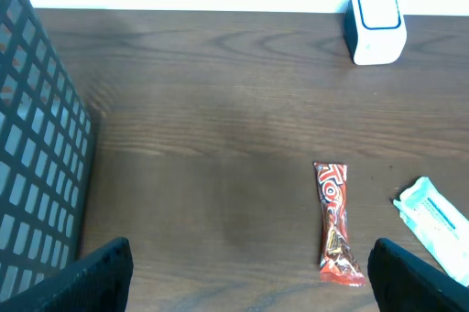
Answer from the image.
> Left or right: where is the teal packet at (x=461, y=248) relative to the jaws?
right
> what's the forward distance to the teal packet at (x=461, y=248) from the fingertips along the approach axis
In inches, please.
approx. 8.2 inches
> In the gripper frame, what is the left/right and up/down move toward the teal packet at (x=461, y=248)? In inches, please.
right: 10.6 inches / down: 8.0 inches
